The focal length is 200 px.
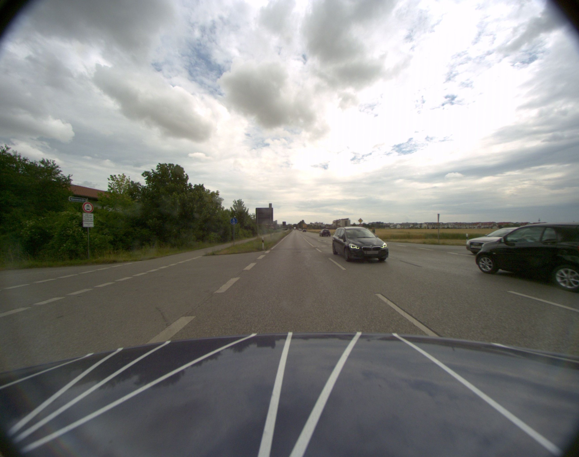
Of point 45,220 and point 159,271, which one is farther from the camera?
point 45,220

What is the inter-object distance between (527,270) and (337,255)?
7576 mm

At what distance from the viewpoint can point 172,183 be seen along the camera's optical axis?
63.2 ft

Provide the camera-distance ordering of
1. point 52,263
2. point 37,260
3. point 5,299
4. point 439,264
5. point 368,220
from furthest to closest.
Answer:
1. point 368,220
2. point 37,260
3. point 52,263
4. point 439,264
5. point 5,299

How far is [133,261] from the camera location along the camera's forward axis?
456 inches

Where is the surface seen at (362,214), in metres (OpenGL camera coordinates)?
(11.13, 2.59, -31.38)

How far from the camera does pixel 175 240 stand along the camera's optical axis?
19.6 m

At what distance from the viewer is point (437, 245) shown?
1799 cm

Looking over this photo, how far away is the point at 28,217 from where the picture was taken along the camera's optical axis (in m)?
12.7

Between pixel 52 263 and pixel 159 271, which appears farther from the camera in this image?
pixel 52 263

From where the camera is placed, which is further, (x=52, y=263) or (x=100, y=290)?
(x=52, y=263)

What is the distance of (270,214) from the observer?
1195 inches

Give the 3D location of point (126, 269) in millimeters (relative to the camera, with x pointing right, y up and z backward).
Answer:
(-7708, -1820, -9531)

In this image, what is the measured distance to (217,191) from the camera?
96.1ft

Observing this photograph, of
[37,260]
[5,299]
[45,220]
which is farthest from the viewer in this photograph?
[45,220]

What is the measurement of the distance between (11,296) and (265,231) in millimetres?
58290

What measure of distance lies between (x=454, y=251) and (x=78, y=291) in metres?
18.4

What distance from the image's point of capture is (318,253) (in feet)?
44.5

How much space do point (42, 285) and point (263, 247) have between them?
1135 centimetres

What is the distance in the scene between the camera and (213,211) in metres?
27.8

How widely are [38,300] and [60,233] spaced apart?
25.2 feet

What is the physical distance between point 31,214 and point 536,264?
77.7 ft

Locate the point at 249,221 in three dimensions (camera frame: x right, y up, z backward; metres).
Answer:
(-9.43, 2.16, -46.31)
